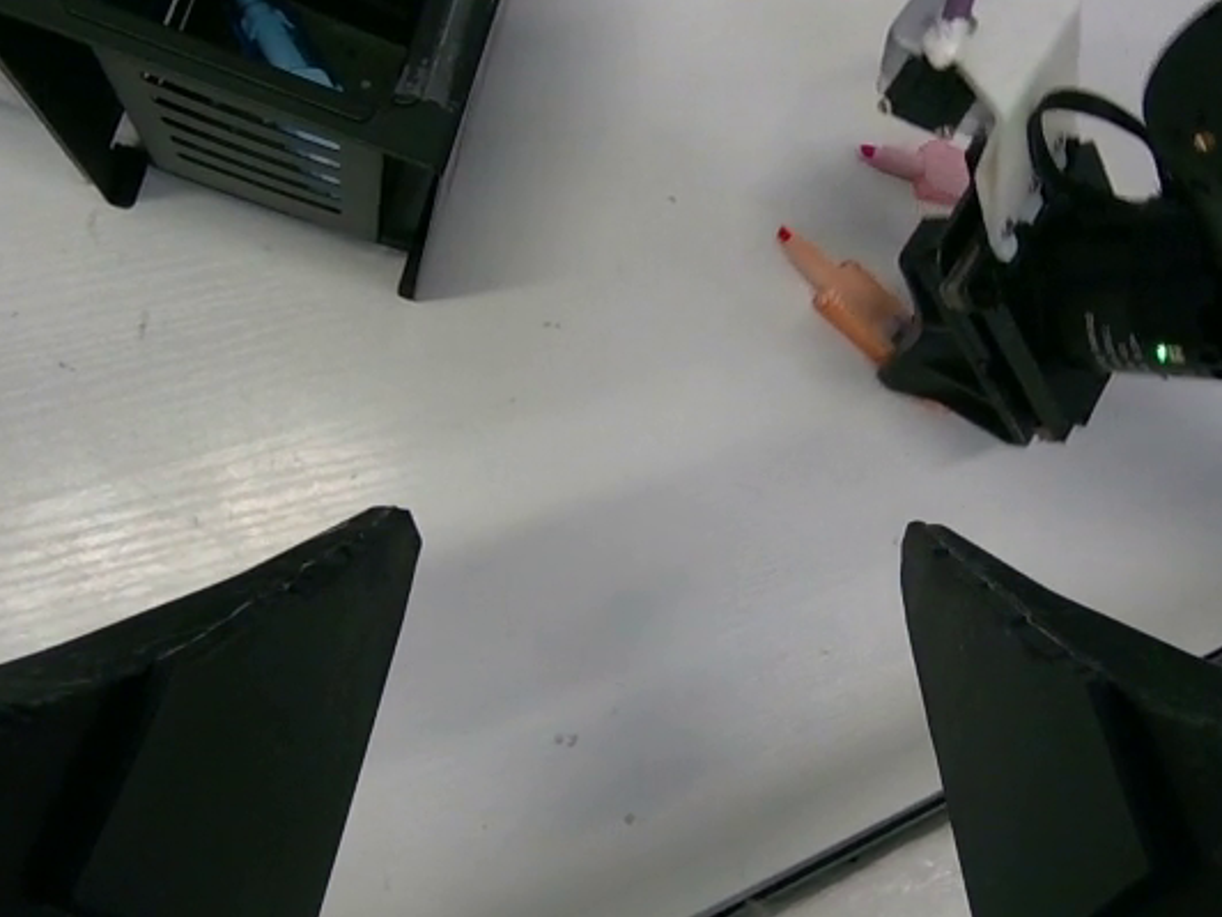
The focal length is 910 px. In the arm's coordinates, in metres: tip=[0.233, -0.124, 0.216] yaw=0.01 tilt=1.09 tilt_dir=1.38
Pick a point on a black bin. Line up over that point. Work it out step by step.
Black bin: at (299, 127)
Going straight down, the gripper lands at: (480, 565)
Offset right in the image ≈ -0.065 m
Offset up in the image ≈ 0.101 m
Image right, in the arm's axes = (cos(yaw), sin(yaw)) = (cos(0.01), sin(0.01)) = (1.000, 0.010)
Image up, in the arm's axes = (-sin(yaw), cos(yaw)) = (-0.010, 1.000)
Move = offset right × image right + offset up × image up = -0.065 × (1.000, 0.010) + 0.101 × (-0.010, 1.000) = (-0.066, 0.100) m
New position = tip + move = (0.233, -0.124) + (-0.066, 0.100) = (0.167, -0.024) m
Length of the move = √((-0.066)² + 0.100²) = 0.120 m
Lined up to begin with (within 0.02 m)? 0.120 ≥ 0.02, so no
